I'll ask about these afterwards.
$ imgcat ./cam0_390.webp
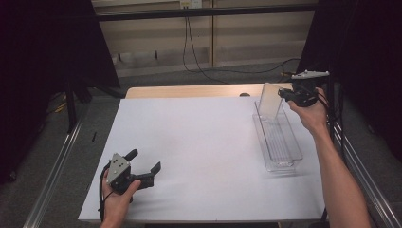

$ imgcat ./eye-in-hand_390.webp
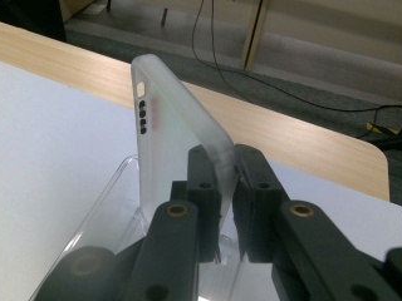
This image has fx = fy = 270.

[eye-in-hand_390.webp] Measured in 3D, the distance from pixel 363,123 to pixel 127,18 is 1.57 meters.
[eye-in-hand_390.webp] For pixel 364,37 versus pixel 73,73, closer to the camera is pixel 73,73.
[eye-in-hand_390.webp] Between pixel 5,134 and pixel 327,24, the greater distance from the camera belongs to pixel 327,24.
